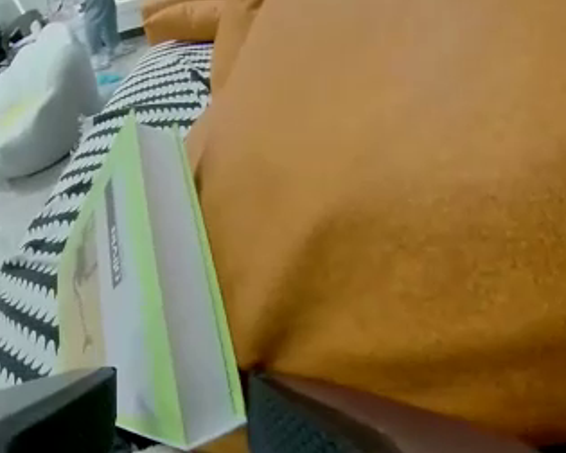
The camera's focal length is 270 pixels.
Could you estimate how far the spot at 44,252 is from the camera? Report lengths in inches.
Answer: 11.4 inches
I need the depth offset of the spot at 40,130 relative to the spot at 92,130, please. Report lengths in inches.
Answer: 10.5 inches
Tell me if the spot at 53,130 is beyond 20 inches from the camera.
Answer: yes
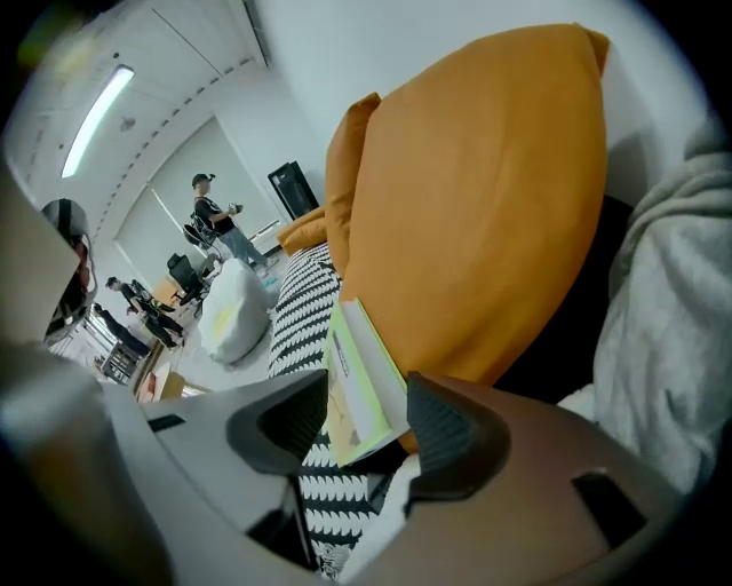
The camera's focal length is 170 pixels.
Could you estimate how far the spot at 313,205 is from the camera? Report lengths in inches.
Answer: 78.4 inches
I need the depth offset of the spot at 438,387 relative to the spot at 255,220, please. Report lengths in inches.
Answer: -93.3 inches
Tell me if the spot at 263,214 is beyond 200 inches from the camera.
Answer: no
